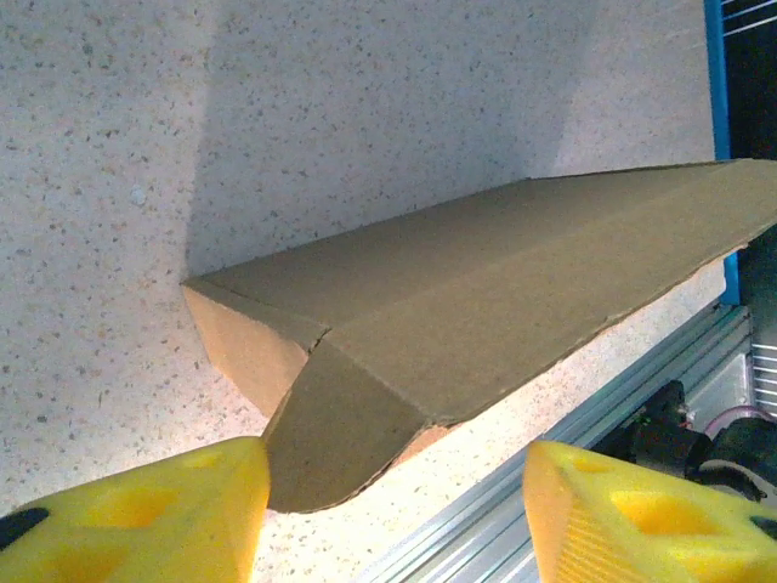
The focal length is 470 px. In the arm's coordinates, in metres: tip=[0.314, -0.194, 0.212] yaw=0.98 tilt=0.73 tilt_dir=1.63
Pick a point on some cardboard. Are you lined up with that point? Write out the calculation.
Cardboard: at (373, 337)
Where the gripper would land if lowered vertically: (309, 413)
Offset right in the image ≈ 0.022 m
Offset up in the image ≈ 0.018 m
Image right, in the arm's axes = (cos(yaw), sin(yaw)) = (cos(0.98), sin(0.98)) = (0.557, 0.830)
Image up, in the arm's axes = (-sin(yaw), cos(yaw)) = (-0.830, 0.557)
Move = offset right · image right + offset up · image up = 0.022 · (0.557, 0.830) + 0.018 · (-0.830, 0.557) = (-0.003, 0.028) m
New position = tip + move = (0.314, -0.194) + (-0.003, 0.028) = (0.311, -0.166) m
Length of the move = √((-0.003)² + 0.028²) = 0.028 m
Lined up (within 0.02 m)? 0.028 ≥ 0.02, so no
